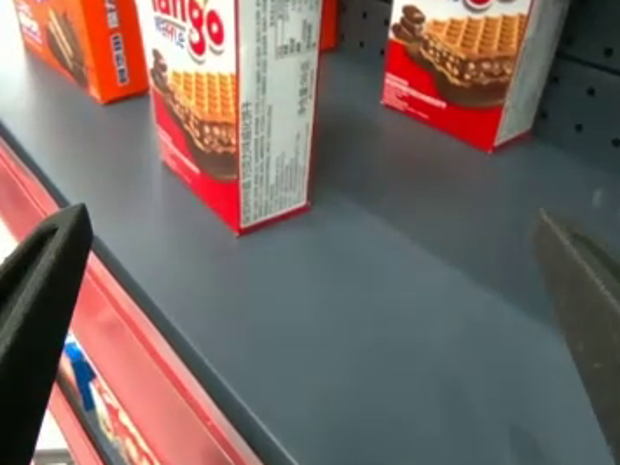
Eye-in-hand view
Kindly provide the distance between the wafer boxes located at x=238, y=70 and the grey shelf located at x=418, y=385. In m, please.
0.141
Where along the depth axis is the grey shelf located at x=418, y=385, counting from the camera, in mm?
223
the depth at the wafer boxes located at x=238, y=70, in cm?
22.2
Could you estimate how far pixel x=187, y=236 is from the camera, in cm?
28.5
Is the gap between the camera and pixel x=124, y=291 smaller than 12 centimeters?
No.
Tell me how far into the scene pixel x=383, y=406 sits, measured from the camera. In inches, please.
8.5
